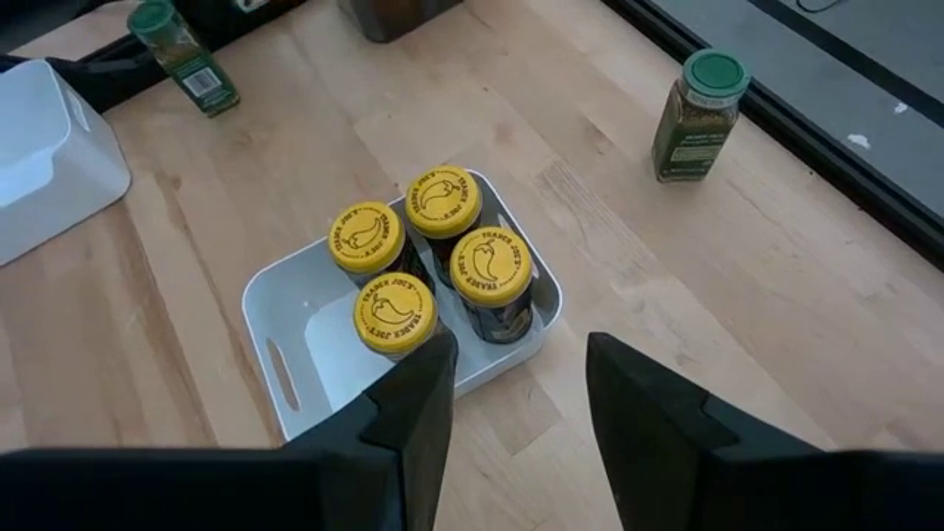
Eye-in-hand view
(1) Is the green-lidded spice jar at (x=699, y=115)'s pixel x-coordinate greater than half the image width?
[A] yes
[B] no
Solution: A
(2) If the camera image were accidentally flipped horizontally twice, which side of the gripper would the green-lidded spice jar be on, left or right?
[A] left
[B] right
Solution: B
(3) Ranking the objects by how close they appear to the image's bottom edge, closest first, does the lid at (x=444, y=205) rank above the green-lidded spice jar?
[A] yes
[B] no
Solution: A
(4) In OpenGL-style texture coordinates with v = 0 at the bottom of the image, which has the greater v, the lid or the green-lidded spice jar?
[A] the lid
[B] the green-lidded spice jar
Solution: B
